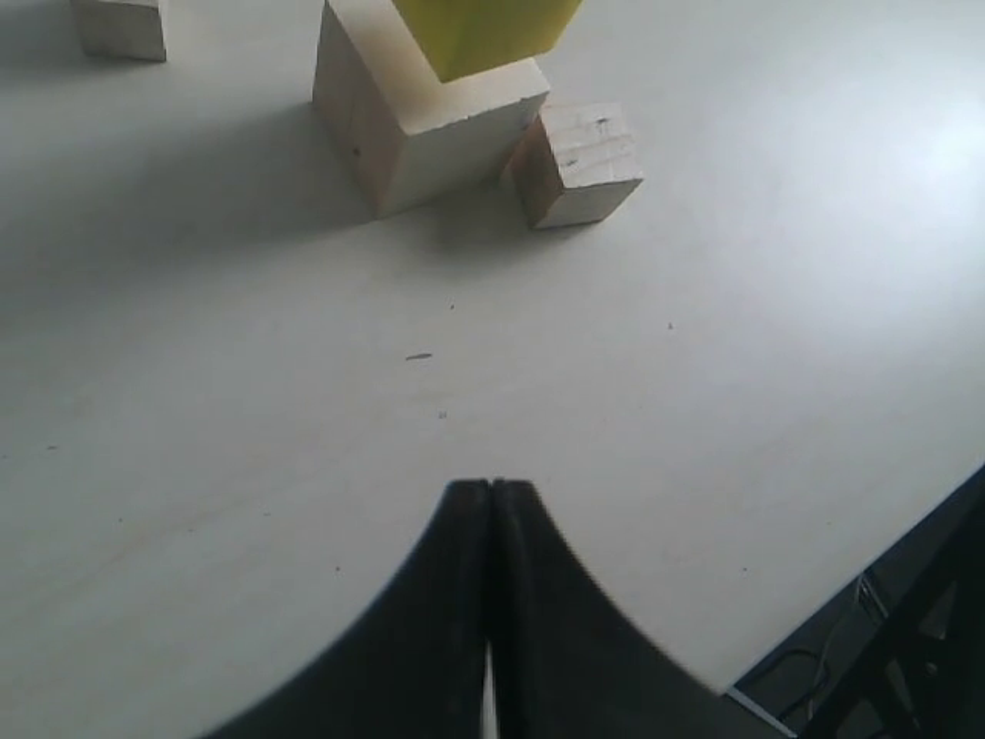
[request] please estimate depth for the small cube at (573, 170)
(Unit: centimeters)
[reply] 38.9 cm
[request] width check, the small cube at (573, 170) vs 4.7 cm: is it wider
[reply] yep
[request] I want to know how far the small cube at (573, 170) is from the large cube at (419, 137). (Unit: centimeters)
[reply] 9.0 cm
